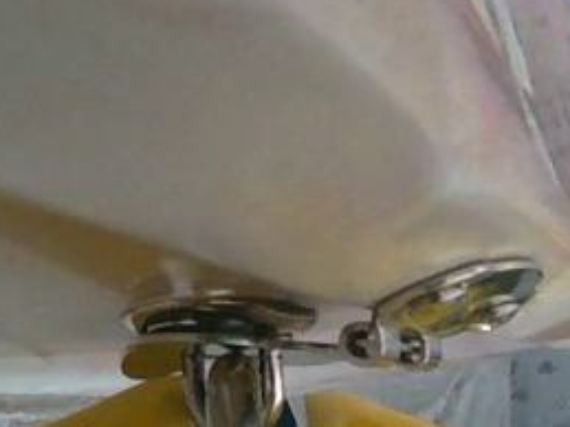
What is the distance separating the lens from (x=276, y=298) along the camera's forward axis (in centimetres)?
7.5

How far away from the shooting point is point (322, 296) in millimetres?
75

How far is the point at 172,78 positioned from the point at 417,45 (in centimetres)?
1.8

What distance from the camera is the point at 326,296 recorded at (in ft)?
0.248

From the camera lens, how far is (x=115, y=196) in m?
0.060

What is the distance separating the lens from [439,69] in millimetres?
62

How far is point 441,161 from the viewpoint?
65 mm

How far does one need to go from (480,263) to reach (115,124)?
3.9 cm

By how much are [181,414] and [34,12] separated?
49mm

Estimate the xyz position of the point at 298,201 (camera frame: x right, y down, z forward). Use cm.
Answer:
(0.1, -0.1, 6.3)

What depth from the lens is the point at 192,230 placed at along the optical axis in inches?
2.51

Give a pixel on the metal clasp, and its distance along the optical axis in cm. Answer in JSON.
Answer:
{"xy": [412, 309], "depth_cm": 8.0}

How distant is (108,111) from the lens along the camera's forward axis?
0.174 ft

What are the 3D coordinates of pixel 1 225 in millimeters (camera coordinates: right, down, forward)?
(-21, 1, 64)
